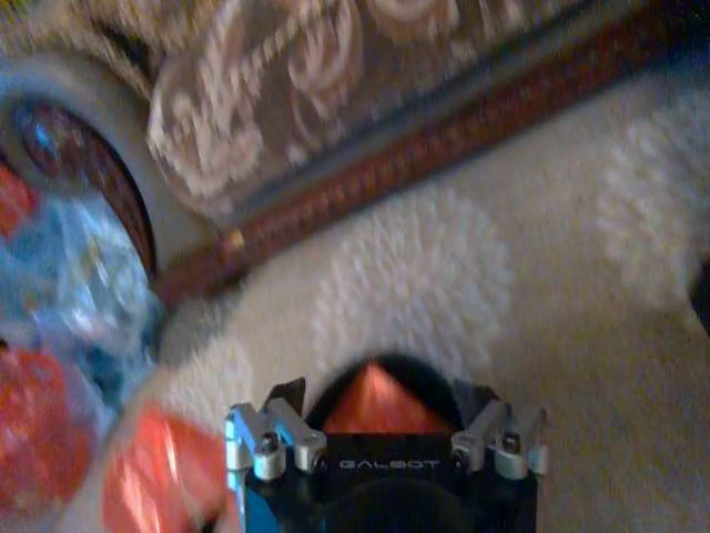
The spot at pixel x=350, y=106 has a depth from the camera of 62 centimeters.
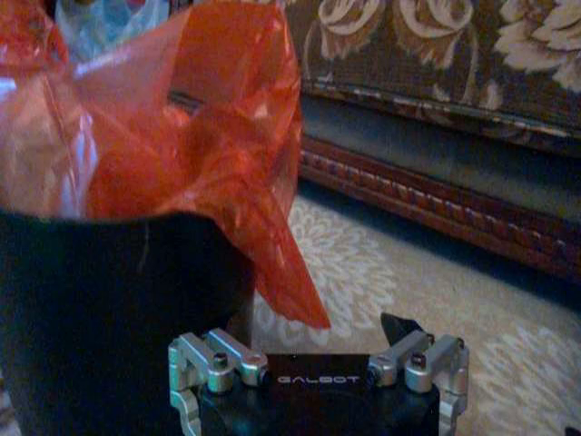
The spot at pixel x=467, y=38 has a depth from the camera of 51 centimeters.
